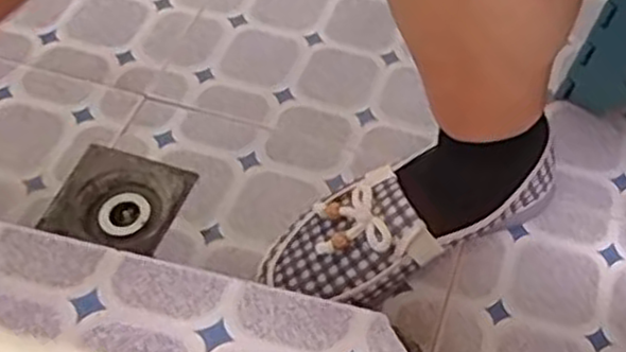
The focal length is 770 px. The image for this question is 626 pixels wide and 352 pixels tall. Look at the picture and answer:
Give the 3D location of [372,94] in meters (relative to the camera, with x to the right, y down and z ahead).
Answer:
(0.054, -0.072, 0.683)

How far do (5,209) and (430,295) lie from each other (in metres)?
0.336

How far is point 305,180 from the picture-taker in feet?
2.066

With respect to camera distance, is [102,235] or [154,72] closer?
[102,235]

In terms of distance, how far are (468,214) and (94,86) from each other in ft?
1.163

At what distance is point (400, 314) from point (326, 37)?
29.4 cm

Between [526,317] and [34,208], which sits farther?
[34,208]

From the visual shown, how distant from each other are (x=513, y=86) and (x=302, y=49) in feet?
1.091

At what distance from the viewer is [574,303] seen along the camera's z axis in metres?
0.552

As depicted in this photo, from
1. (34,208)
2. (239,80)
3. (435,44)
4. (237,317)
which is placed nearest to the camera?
(435,44)

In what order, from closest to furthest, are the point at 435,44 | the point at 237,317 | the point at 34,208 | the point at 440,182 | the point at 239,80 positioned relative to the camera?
1. the point at 435,44
2. the point at 237,317
3. the point at 440,182
4. the point at 34,208
5. the point at 239,80

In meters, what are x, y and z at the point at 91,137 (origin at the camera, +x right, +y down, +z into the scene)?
(-0.180, -0.032, 0.666)

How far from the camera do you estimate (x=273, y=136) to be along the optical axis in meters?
0.660

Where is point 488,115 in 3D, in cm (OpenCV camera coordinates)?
(10.3, -3.6, 44.3)

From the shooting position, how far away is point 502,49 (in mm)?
373

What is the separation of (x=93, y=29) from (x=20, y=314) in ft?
1.179

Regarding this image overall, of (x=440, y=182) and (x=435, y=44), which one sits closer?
(x=435, y=44)

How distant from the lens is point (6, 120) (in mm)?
665

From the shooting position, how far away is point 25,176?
2.117 ft

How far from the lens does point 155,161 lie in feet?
2.139

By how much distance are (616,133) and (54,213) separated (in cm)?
47.4

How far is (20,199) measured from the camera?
2.082 ft

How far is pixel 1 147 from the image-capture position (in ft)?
2.144
